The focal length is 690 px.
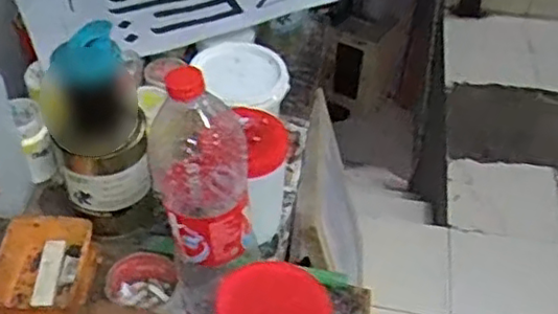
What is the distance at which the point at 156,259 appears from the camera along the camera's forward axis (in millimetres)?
769

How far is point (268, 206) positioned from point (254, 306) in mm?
309

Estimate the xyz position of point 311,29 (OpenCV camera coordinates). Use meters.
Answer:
(0.052, -0.211, 1.181)

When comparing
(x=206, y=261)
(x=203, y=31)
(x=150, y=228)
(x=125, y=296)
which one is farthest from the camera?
(x=203, y=31)

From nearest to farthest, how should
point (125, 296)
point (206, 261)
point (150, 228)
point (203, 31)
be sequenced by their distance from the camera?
point (206, 261) < point (125, 296) < point (150, 228) < point (203, 31)

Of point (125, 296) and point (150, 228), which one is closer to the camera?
point (125, 296)

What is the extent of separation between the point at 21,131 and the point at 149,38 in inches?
8.51

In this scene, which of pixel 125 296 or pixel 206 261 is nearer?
pixel 206 261

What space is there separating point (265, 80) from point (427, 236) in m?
1.143

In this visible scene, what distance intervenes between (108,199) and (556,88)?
1908 millimetres

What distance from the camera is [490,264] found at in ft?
6.370

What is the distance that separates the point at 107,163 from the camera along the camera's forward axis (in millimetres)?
762

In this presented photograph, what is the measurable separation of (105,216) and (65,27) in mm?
287

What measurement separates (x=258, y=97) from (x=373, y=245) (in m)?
1.171

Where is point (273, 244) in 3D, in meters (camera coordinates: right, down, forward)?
(-0.008, 0.105, 0.829)

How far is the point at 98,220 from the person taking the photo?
2.654 ft

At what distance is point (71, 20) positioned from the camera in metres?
0.933

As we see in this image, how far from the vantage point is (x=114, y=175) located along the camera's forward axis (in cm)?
76.9

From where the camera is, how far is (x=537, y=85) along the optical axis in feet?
7.777

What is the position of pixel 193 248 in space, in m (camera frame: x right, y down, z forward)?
(-0.080, 0.085, 0.632)

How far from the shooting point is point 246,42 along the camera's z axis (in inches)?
36.77

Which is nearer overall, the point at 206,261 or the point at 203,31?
the point at 206,261

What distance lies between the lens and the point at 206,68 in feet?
2.992
